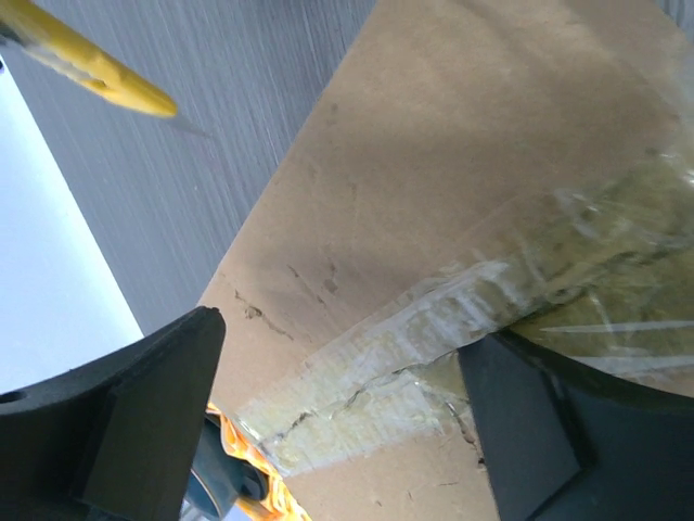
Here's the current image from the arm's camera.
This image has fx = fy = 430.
How far does the TCP still need to travel forward to reach the level of the yellow knife (metres)? Return JSON.
Answer: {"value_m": 0.042}
The yellow knife, relative to the gripper: left side or right side? Return JSON.
Answer: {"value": "left"}
